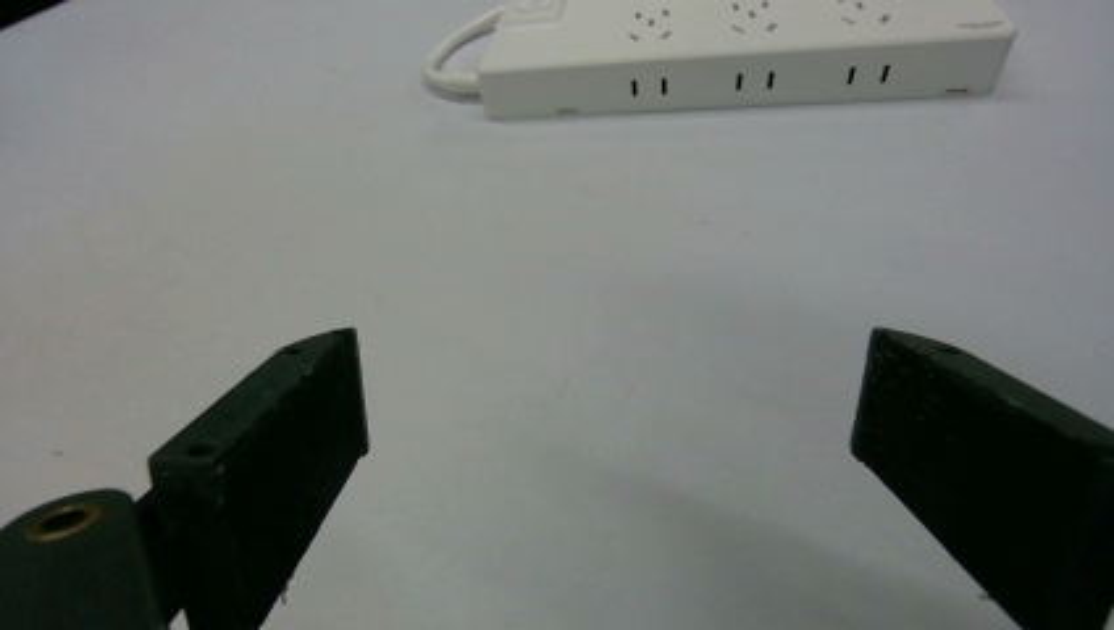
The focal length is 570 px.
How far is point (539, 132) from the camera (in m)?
0.256
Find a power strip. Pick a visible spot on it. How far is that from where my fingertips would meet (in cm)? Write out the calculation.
Where the fingertips would meet: pixel (601, 347), depth ≈ 11.2 cm
Power strip: pixel (587, 56), depth ≈ 24.5 cm
Forward = object depth − fingertip depth = 24.5 − 11.2 = 13.3 cm
Right of the fingertips ≈ 0.5 cm
Down from the fingertips ≈ -11.8 cm
Total distance = √(forward² + right² + down²) = √(13.3² + 0.5² + (-11.8)²) = 17.8 cm
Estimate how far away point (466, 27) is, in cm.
32.9
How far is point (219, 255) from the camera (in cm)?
22.9
